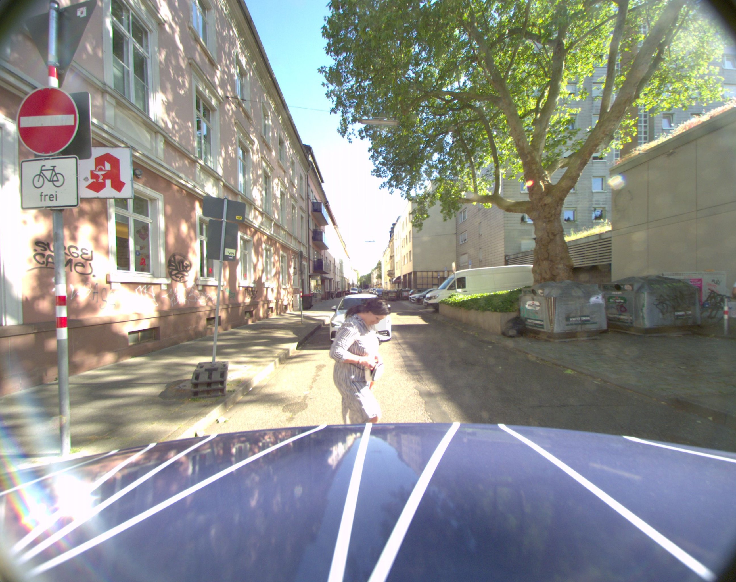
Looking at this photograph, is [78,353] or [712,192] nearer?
[78,353]

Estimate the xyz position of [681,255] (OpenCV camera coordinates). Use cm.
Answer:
(1249, -155, 1033)

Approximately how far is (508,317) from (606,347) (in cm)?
240

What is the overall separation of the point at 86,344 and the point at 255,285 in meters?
7.05

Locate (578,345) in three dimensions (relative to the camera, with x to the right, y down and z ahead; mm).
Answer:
(5604, 1394, 6922)

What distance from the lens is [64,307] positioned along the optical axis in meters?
4.13

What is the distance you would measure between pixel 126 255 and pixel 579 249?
20.2 metres

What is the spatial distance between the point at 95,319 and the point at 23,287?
3.67ft

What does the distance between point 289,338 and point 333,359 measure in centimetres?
701

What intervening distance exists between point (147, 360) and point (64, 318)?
1761mm

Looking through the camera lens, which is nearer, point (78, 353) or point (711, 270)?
point (78, 353)

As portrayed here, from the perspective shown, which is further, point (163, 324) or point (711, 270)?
point (711, 270)

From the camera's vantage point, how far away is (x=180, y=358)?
585 centimetres

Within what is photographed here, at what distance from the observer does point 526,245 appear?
2319 cm

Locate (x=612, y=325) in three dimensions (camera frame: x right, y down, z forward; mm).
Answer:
(7310, 945, 7773)

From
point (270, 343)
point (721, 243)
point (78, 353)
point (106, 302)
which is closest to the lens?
point (78, 353)

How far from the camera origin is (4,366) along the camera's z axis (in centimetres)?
340

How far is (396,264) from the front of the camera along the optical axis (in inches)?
2109

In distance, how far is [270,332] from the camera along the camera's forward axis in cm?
939

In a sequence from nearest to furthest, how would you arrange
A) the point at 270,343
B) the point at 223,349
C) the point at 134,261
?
the point at 134,261
the point at 223,349
the point at 270,343

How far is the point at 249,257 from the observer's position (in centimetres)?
1094

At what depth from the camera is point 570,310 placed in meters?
6.76

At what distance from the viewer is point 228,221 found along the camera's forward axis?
13.4 ft
